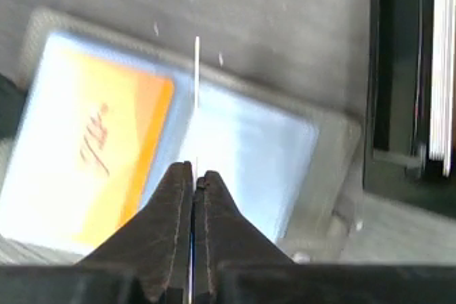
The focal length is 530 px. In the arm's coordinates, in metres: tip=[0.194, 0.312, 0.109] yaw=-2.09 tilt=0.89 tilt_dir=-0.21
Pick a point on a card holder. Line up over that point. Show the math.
Card holder: at (255, 149)
Going straight down, the gripper lands at: (257, 156)
Gap right in the picture ≈ -0.001 m
Gap up in the picture ≈ 0.003 m
Picture right, in the arm's axes = (cos(yaw), sin(yaw)) = (cos(-2.09), sin(-2.09)) = (-0.496, -0.868)
Picture up, in the arm's axes = (-sin(yaw), cos(yaw)) = (0.868, -0.496)
Move = gap right × picture right + gap up × picture up = -0.001 × (-0.496, -0.868) + 0.003 × (0.868, -0.496) = (0.003, -0.001) m
New position = tip + move = (0.194, 0.312) + (0.003, -0.001) = (0.197, 0.311) m
Length of the move = √(0.003² + (-0.001)²) = 0.003 m
Lined up already (within 0.02 m)? 0.003 < 0.02, so yes
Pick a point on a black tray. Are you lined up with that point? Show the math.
Black tray: at (398, 24)
Going straight down, the gripper lands at: (257, 156)
Gap right in the picture ≈ 0.053 m
Gap up in the picture ≈ 0.049 m
Picture right, in the arm's axes = (cos(yaw), sin(yaw)) = (cos(-2.09), sin(-2.09)) = (-0.496, -0.868)
Picture up, in the arm's axes = (-sin(yaw), cos(yaw)) = (0.868, -0.496)
Move = gap right × picture right + gap up × picture up = 0.053 × (-0.496, -0.868) + 0.049 × (0.868, -0.496) = (0.016, -0.070) m
New position = tip + move = (0.194, 0.312) + (0.016, -0.070) = (0.210, 0.242) m
Length of the move = √(0.016² + (-0.070)²) = 0.072 m
Lined up (within 0.02 m)? 0.072 ≥ 0.02, so no
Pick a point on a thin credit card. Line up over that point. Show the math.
Thin credit card: at (196, 87)
Going straight down, the gripper lands at: (257, 156)
Gap right in the picture ≈ -0.029 m
Gap up in the picture ≈ 0.028 m
Picture right, in the arm's axes = (cos(yaw), sin(yaw)) = (cos(-2.09), sin(-2.09)) = (-0.496, -0.868)
Picture up, in the arm's axes = (-sin(yaw), cos(yaw)) = (0.868, -0.496)
Move = gap right × picture right + gap up × picture up = -0.029 × (-0.496, -0.868) + 0.028 × (0.868, -0.496) = (0.039, 0.011) m
New position = tip + move = (0.194, 0.312) + (0.039, 0.011) = (0.233, 0.323) m
Length of the move = √(0.039² + 0.011²) = 0.041 m
Lined up already (within 0.02 m)? 0.041 ≥ 0.02, so no
